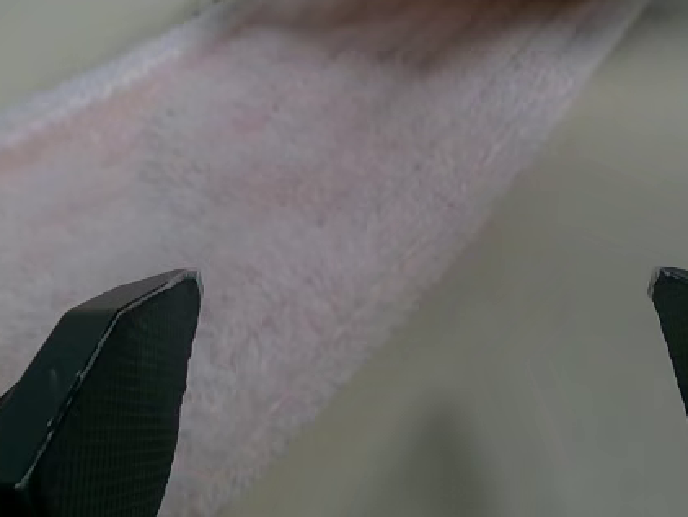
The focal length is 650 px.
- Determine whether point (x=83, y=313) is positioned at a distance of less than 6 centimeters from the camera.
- no
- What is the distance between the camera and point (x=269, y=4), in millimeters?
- approximately 244 millimeters
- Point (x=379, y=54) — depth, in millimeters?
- approximately 219 millimeters
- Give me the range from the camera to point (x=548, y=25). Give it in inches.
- approximately 8.9 inches
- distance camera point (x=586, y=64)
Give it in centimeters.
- approximately 20.9 centimeters
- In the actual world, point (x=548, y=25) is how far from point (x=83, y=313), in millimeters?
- approximately 202 millimeters
